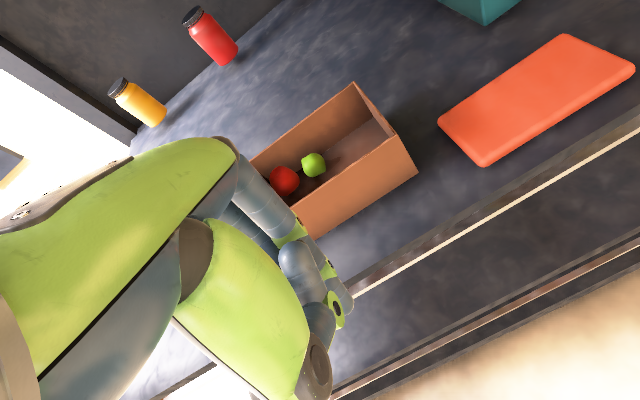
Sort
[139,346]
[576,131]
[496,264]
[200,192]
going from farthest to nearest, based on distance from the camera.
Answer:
[496,264] > [576,131] > [200,192] > [139,346]

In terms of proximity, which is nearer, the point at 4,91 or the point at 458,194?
the point at 458,194

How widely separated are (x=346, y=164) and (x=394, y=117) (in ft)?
0.306

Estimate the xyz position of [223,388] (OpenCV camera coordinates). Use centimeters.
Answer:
(-32.3, 63.1, 107.9)

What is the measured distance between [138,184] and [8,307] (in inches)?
1.42

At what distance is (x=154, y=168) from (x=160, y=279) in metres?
0.032

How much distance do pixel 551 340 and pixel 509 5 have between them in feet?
2.212

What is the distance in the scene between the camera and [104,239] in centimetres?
5.9

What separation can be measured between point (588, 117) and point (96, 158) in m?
3.527

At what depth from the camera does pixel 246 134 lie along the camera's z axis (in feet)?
2.045

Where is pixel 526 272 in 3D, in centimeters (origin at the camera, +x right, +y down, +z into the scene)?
(38.2, 13.4, 59.5)

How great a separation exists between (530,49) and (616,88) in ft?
0.346

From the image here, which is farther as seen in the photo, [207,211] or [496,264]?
[496,264]

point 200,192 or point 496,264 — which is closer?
point 200,192

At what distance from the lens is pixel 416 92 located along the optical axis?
0.440 metres

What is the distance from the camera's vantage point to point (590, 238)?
0.569m

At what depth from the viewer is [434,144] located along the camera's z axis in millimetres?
386

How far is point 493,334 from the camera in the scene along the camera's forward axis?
0.708 m

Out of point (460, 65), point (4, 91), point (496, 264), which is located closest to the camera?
point (460, 65)

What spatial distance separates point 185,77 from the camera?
2.990 feet

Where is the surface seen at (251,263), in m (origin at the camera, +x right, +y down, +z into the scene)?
(-0.018, 0.016, 0.083)

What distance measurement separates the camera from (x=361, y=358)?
0.678 m

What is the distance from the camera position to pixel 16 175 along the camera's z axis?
3.363m
